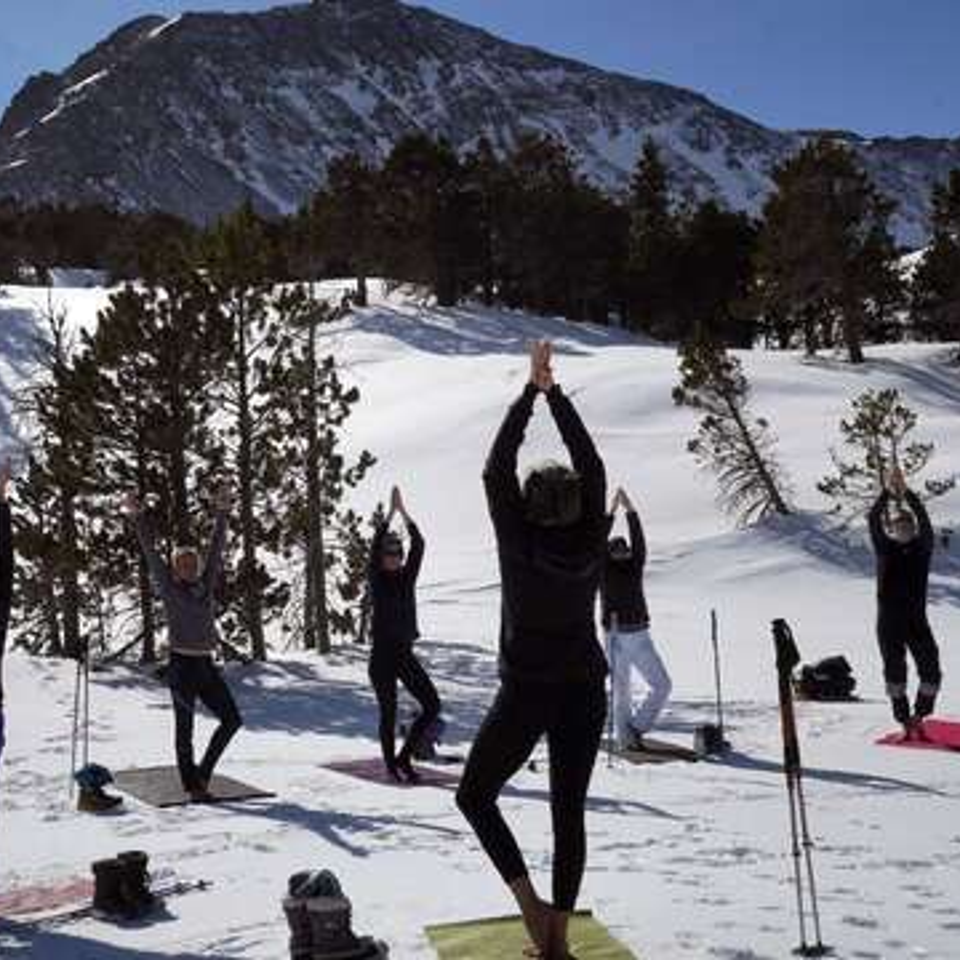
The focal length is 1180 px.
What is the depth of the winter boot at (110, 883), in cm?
597.3
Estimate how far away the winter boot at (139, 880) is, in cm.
598.0
